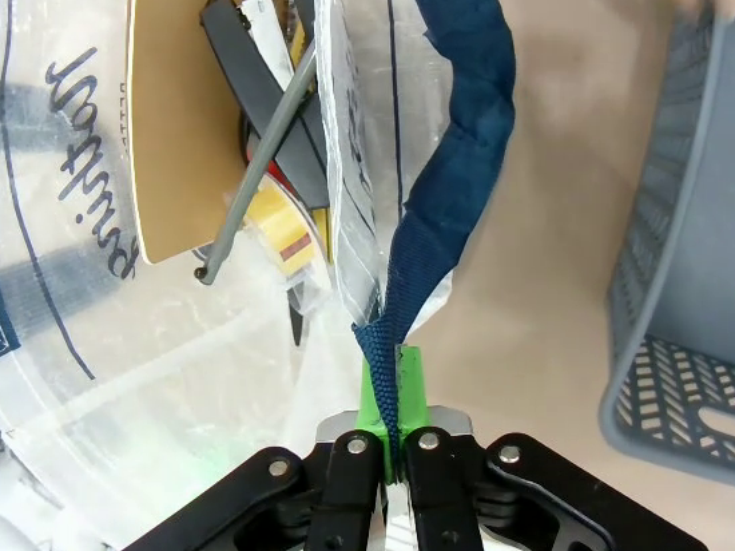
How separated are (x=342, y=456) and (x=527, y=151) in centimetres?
25.2

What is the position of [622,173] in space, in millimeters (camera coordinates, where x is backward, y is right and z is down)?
(-277, 165, -66)

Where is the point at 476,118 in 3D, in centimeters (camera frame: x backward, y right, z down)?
(-14.7, 3.5, -5.1)

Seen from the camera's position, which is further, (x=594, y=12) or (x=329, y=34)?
(x=594, y=12)

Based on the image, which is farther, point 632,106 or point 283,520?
point 632,106

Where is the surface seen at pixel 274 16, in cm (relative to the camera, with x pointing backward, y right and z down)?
(-21.4, -4.6, -12.9)

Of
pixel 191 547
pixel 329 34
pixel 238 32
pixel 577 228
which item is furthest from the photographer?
pixel 577 228

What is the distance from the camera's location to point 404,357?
139 mm

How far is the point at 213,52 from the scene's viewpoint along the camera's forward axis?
0.23 meters

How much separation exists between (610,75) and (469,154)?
0.637 ft

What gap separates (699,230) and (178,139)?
0.32 metres

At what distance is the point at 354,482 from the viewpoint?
93mm

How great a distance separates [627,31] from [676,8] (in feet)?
0.14

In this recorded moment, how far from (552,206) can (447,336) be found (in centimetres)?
11.6

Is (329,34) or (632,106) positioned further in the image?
(632,106)

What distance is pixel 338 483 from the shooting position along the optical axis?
3.63 inches

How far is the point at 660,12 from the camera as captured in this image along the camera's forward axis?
24.2 cm

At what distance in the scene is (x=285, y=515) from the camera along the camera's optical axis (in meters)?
0.10

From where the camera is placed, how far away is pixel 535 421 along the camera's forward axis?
1.082 ft

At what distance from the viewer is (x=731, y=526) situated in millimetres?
293

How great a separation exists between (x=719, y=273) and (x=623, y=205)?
8.8 centimetres

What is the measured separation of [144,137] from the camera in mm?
208

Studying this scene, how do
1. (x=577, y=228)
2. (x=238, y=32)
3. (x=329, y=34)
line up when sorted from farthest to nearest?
(x=577, y=228)
(x=238, y=32)
(x=329, y=34)
